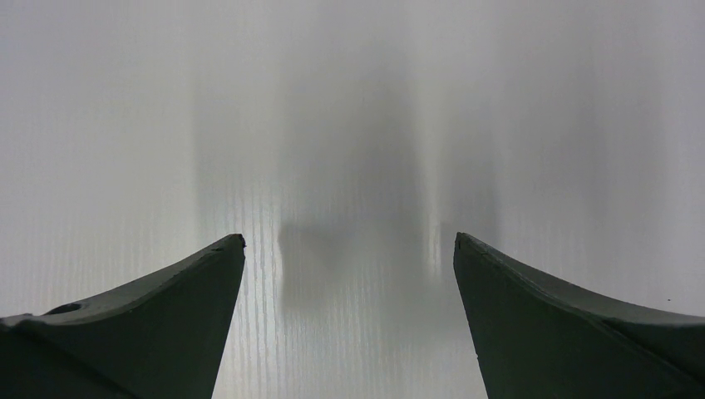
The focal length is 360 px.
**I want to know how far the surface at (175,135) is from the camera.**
Approximately 184 millimetres.

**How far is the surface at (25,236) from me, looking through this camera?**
191 millimetres.

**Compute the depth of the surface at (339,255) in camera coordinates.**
Estimated at 174 millimetres.

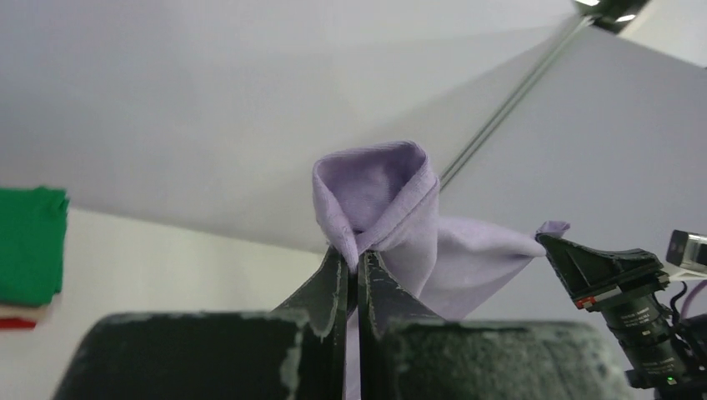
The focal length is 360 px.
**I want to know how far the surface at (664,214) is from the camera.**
Approximately 742 millimetres.

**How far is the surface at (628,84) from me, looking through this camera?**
841 millimetres.

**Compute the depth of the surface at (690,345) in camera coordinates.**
Estimated at 396 millimetres.

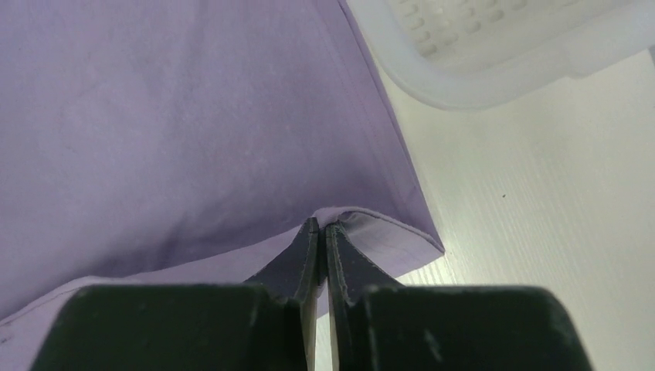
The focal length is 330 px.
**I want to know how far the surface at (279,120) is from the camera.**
Approximately 238 millimetres.

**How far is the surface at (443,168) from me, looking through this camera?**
230 millimetres.

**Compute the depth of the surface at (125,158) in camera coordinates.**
Estimated at 251 millimetres.

